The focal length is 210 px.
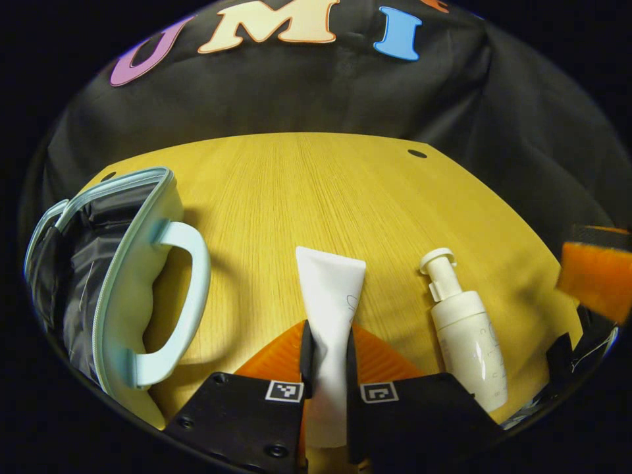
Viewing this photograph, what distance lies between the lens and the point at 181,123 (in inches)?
16.60

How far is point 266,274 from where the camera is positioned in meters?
0.185

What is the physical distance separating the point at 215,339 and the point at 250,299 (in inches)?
1.96

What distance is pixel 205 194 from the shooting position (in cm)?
27.8

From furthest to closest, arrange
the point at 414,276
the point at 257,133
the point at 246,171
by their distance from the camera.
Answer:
the point at 257,133 → the point at 246,171 → the point at 414,276

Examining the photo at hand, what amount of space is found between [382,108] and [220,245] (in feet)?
1.976

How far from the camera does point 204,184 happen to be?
299 mm

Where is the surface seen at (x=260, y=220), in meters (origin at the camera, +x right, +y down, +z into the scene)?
(-0.065, -0.021, 0.239)

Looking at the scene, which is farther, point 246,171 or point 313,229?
point 246,171

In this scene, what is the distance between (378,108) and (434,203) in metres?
0.421

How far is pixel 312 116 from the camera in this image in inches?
19.63

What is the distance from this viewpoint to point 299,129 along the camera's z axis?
0.527 m

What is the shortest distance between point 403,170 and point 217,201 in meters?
0.344

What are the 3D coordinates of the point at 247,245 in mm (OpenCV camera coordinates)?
(-71, 9, 210)

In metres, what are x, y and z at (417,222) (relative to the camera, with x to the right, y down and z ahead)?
(0.133, -0.023, 0.253)

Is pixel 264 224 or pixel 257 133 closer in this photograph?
pixel 264 224

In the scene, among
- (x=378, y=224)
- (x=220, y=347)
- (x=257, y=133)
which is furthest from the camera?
(x=257, y=133)

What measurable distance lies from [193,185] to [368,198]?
0.911ft

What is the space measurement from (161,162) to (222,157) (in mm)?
180

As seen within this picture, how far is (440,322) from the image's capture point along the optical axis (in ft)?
0.424

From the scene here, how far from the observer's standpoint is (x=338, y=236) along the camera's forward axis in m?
0.227

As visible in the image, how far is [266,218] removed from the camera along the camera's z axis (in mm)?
243

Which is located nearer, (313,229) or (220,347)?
(220,347)
